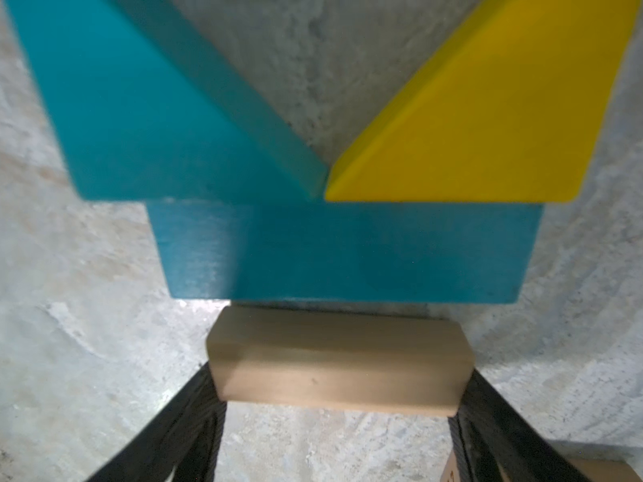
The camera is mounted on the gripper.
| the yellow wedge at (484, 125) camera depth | 5 cm. |
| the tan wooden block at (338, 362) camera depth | 7 cm. |
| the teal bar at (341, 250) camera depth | 6 cm. |
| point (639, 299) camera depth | 8 cm. |
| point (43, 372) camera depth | 11 cm. |
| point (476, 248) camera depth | 6 cm. |
